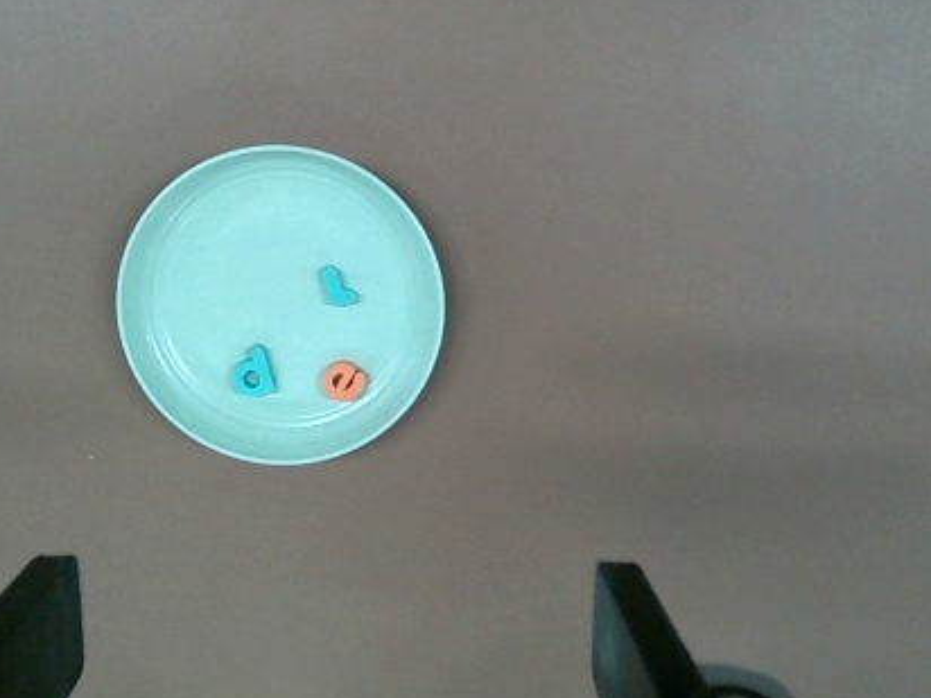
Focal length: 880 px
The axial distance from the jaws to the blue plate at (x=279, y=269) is 38 cm.
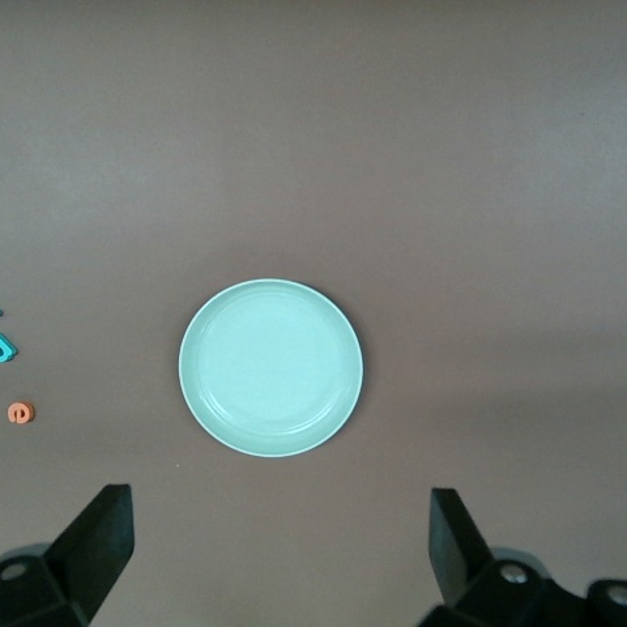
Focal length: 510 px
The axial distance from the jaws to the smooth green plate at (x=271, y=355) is 40 cm.
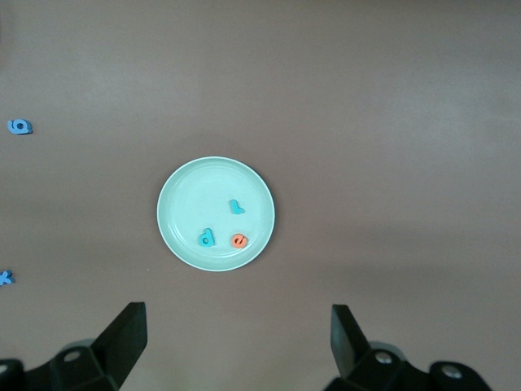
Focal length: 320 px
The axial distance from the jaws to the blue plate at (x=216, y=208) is 39 cm.
